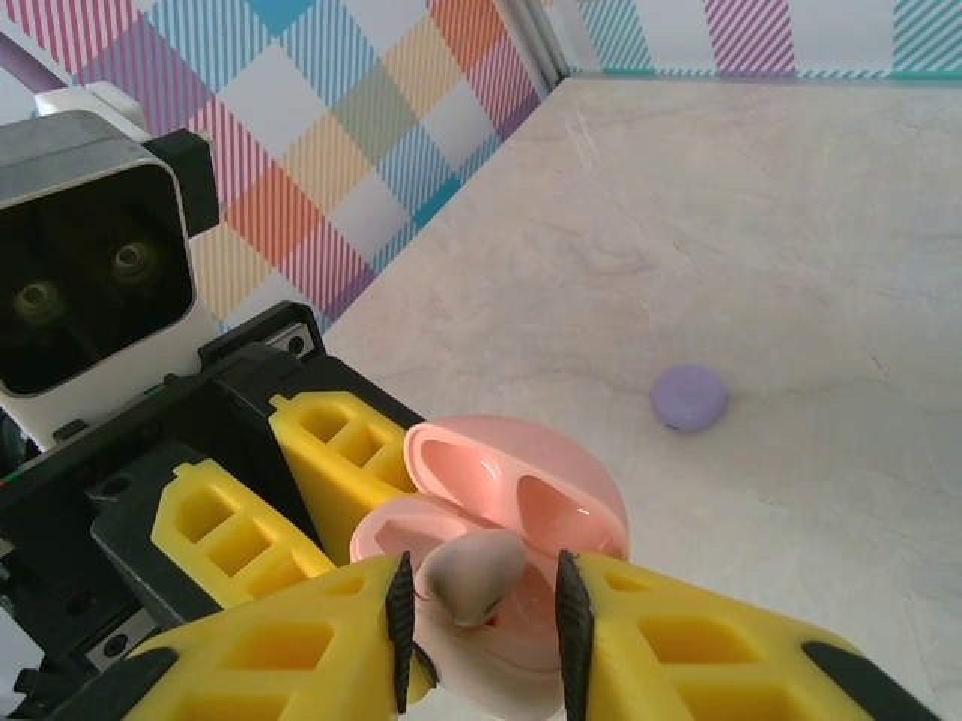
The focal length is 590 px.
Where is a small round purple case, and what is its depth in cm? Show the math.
Pixel: (690, 397)
Edge pixels: (650, 398), (728, 398)
Size in the image = 728 - 650 = 78 px
Actual size ~ 5.1 cm
Distance from the camera = focal length * actual size / size in the image = 590 * 5.1 / 78 = 38.6 cm
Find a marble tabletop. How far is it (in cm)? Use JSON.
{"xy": [782, 241], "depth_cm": 46.0}
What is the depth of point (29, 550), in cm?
12.8
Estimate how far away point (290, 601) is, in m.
0.074
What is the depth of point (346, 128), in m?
0.699
